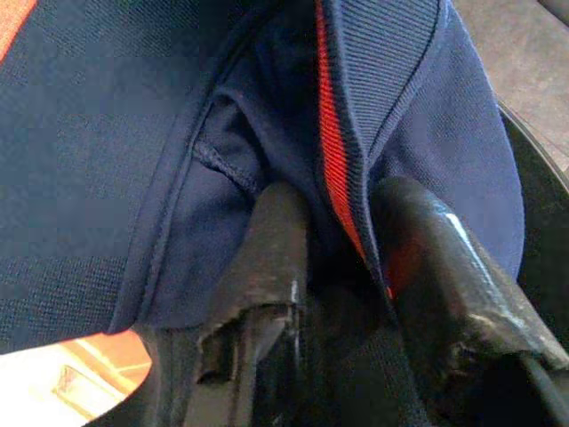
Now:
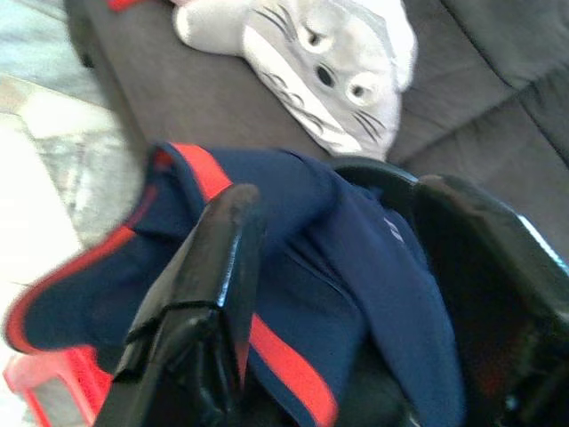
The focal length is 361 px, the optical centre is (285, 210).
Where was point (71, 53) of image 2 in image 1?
out of view
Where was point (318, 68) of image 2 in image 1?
out of view
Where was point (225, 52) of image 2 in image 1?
out of view
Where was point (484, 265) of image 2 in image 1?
on the gripper
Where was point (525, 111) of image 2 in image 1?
out of view
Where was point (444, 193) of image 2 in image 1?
on the gripper
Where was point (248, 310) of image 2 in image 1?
on the gripper
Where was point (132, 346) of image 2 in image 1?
on the gripper
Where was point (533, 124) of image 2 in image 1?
out of view
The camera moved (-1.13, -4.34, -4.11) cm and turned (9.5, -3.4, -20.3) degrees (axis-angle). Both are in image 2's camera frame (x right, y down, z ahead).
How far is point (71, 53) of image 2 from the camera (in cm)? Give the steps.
Same point in image 1: out of view, so can't triangulate
Estimated depth ≈ 108.1 cm
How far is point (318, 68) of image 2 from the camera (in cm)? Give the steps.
Same point in image 1: out of view, so can't triangulate
Estimated depth ≈ 65.9 cm
